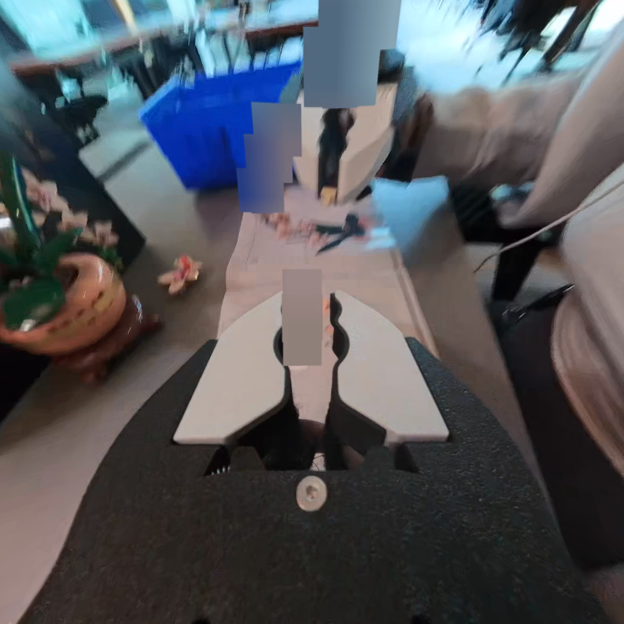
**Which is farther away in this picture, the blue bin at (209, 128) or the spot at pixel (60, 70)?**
the spot at pixel (60, 70)

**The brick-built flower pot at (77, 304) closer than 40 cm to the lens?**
yes

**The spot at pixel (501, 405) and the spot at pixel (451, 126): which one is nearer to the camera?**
the spot at pixel (501, 405)

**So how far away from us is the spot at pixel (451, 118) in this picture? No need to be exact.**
25 cm

